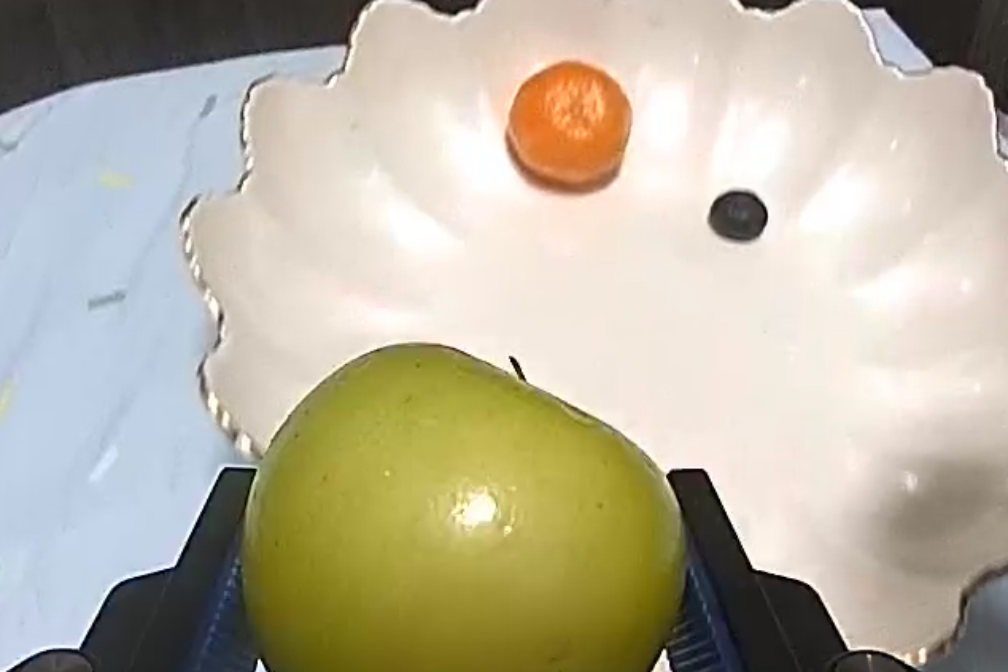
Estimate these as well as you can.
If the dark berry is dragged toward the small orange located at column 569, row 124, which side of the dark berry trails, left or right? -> Right
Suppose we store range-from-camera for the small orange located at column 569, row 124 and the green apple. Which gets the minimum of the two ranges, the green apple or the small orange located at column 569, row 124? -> The green apple
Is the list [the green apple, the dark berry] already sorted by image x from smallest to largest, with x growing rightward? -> Yes
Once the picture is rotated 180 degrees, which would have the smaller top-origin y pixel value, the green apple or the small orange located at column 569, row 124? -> The green apple
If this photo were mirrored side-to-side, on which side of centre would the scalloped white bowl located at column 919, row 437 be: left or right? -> Left
